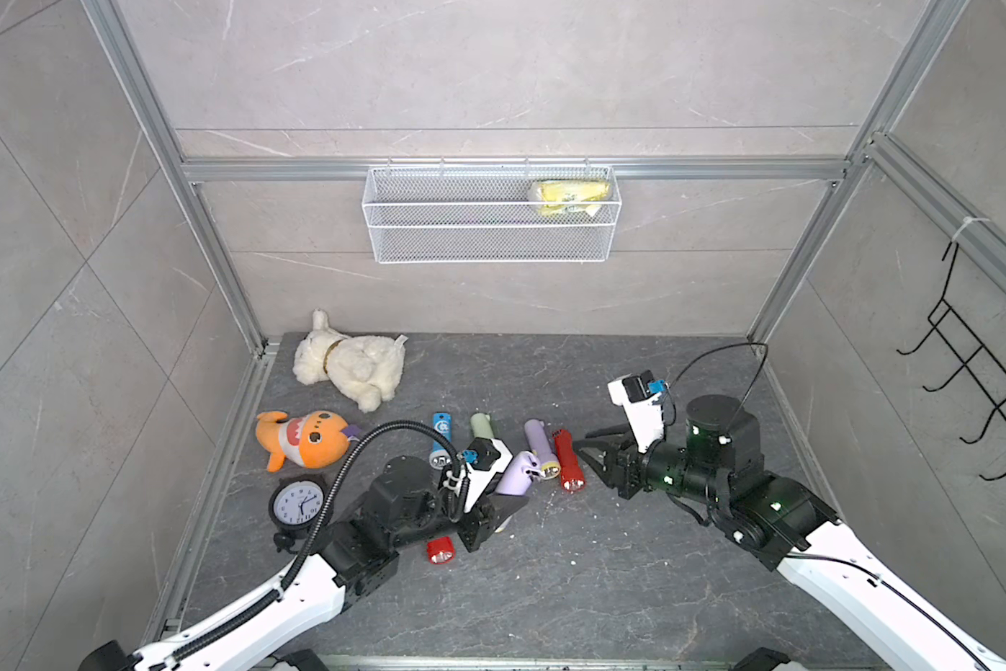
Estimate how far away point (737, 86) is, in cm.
84.4
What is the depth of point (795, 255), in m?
1.080
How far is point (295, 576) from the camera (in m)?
0.530
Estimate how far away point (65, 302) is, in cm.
70.8
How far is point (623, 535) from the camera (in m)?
0.929
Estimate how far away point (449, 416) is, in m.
1.070
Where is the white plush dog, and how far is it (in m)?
(367, 370), 1.037 m
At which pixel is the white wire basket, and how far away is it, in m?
(528, 212), 0.915 m
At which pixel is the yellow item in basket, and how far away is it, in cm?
(551, 198), 87.1 cm
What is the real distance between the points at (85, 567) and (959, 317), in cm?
129.4
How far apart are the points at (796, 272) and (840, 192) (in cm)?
18.0
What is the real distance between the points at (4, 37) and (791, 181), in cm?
118.8
